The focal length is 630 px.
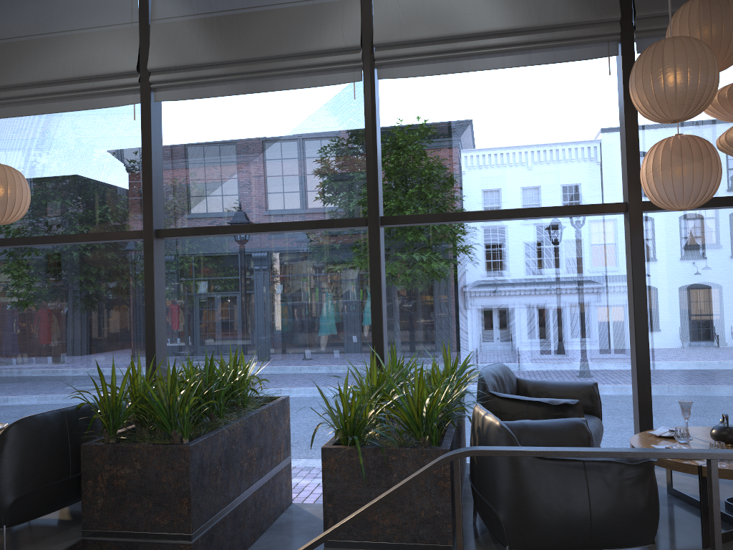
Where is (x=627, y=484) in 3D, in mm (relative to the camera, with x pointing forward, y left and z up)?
(2924, -1202, -964)

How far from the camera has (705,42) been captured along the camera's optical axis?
3.78 meters

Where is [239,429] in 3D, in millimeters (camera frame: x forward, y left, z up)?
(4333, 867, -1053)

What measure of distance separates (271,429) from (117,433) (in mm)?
1260

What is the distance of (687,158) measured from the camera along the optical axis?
151 inches

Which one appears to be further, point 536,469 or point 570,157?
point 570,157

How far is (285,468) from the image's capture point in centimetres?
523

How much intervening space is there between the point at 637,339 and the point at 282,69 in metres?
3.68

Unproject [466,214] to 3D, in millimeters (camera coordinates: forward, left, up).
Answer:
(5221, -821, 498)

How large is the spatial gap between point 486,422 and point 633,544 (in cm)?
84

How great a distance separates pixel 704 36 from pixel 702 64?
0.49 meters

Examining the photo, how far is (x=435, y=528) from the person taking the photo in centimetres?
335

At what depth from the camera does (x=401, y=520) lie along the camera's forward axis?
11.1 ft

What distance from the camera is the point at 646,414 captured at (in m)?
4.86

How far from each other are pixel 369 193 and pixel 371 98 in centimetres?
81

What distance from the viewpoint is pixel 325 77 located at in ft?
18.0

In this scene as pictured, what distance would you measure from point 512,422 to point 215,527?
6.31ft

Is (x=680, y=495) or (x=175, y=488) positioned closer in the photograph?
(x=175, y=488)

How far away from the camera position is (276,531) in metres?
4.71

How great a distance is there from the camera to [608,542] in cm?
290

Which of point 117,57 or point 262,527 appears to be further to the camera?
point 117,57

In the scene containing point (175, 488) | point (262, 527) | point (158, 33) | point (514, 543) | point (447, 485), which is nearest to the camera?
point (514, 543)

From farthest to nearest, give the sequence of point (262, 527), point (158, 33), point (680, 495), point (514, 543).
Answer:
point (158, 33)
point (262, 527)
point (680, 495)
point (514, 543)
